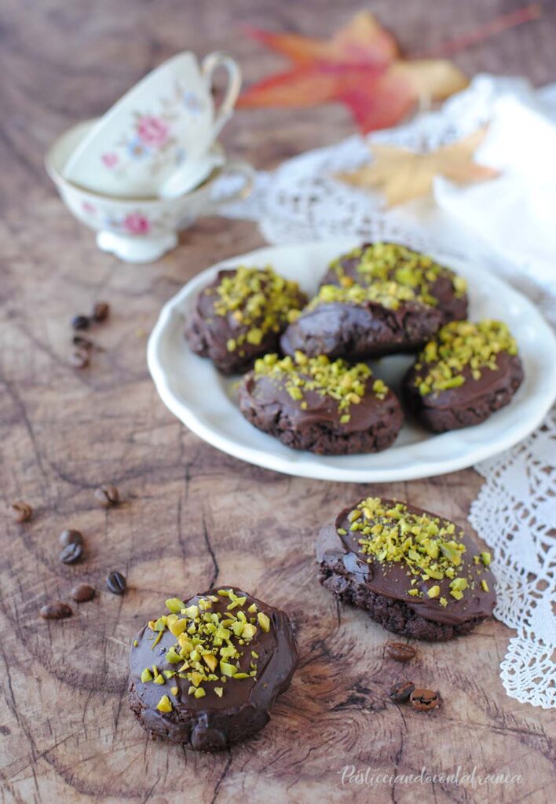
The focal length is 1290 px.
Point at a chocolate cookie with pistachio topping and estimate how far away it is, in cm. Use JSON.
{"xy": [407, 569], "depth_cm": 47.8}
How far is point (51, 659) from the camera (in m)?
0.478
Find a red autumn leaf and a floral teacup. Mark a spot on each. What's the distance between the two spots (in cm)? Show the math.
Red autumn leaf: at (352, 74), depth ≈ 79.4 cm
Floral teacup: at (140, 215), depth ≈ 64.3 cm
Offset in the image plane ≈ 15.8 cm
Depth offset = 79.4 - 64.3 = 15.1 cm
Straight-line distance = sqrt(offset in the image plane^2 + depth offset^2) = sqrt(15.8^2 + 15.1^2) = 21.9 cm
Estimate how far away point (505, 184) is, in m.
0.664
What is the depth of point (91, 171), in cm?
63.2
